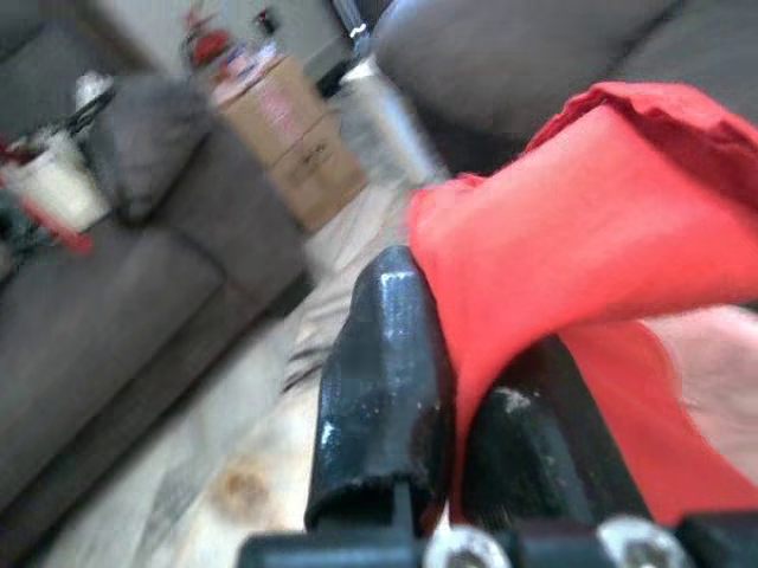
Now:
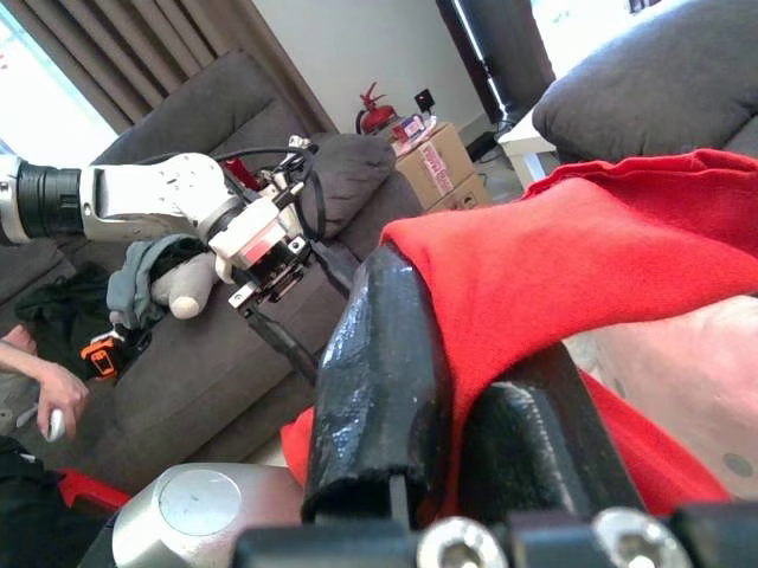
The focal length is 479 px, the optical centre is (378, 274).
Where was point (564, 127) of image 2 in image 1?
[412, 70]
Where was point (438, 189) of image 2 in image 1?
[284, 139]
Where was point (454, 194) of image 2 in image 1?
[304, 142]
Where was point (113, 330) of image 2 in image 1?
out of view
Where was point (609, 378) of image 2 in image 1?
hidden
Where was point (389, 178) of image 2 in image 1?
[209, 134]
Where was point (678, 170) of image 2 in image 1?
on the gripper
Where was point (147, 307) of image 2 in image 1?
out of view
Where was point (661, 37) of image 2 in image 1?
out of view
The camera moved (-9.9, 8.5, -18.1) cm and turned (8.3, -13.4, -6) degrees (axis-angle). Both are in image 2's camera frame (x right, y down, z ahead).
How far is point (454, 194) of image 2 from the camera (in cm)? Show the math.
Match in image 1: (304, 142)
Lens distortion: small
Without the rotation = (304, 142) rotated by (-8.3, 13.4, 6) degrees = (427, 214)
Shift in x = 427 − 454 = -27 px
Pixels from centre = 427 − 378 = 49 px
Depth = (focal length × move right − pixels from centre × move ahead) ÷ shift = (479 × (-9.9) − 49 × (-18.1)) ÷ (-27) = (-4742.1 − (-886.9)) ÷ (-27) = -3855.2 ÷ (-27) = 142.8 cm
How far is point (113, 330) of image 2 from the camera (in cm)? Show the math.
Match in image 1: out of view, so can't triangulate
Estimated depth ≈ 131.3 cm
